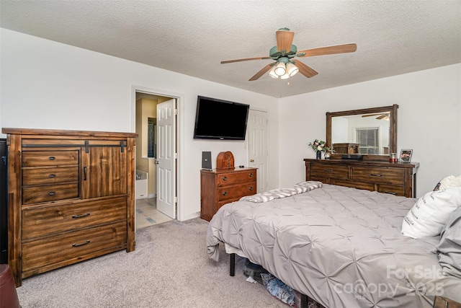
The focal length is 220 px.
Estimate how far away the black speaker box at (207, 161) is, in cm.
399.4
